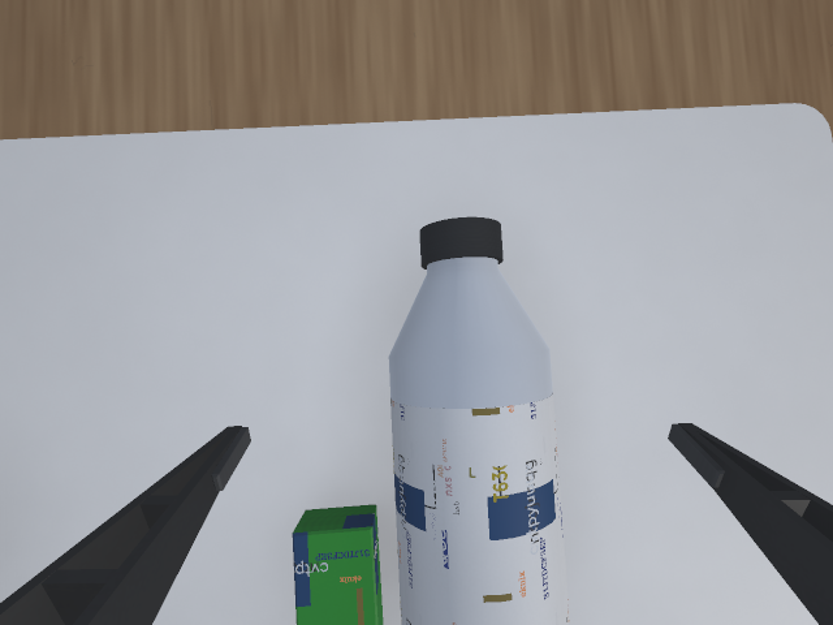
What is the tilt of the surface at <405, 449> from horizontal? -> about 58°
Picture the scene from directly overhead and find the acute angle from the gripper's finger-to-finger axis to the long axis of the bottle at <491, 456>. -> about 87°
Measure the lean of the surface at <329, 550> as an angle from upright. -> about 90°
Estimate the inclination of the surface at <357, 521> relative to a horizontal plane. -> about 89°
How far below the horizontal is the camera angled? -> about 86°
